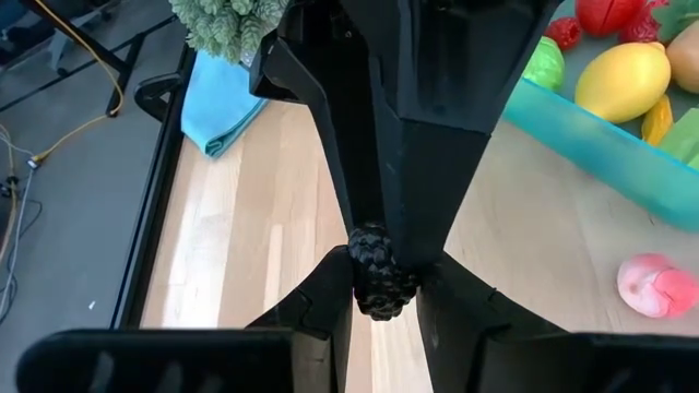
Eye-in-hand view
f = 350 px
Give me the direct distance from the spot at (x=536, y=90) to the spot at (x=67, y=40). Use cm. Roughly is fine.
417
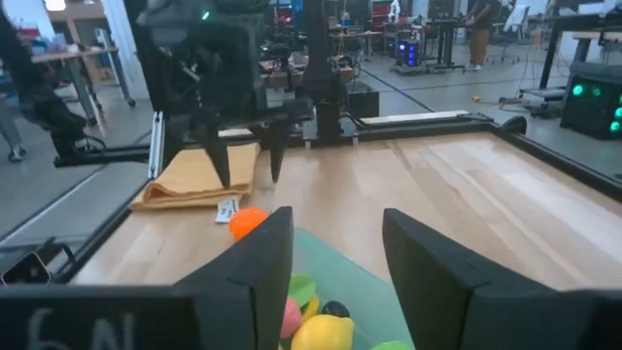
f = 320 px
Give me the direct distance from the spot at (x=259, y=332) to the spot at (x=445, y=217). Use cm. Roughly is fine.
41
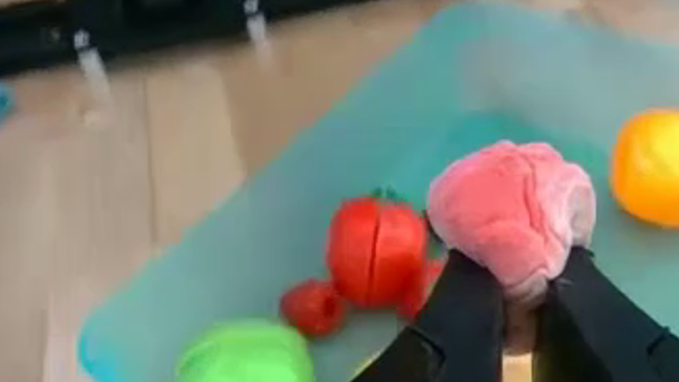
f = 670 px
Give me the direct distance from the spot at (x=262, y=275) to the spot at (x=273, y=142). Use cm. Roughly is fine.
13
